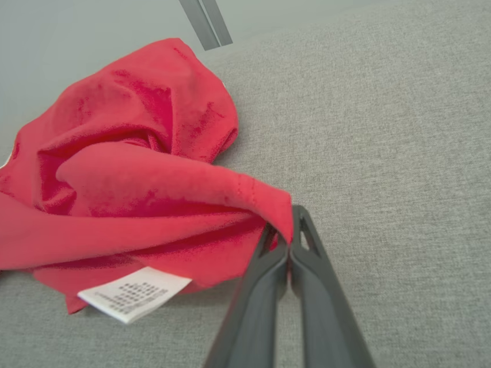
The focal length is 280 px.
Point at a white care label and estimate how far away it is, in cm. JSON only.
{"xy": [132, 295], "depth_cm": 10.5}
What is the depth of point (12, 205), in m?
0.199
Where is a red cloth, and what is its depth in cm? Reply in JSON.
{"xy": [109, 200], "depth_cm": 15.0}
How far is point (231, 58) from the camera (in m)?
0.339
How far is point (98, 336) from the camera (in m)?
0.168
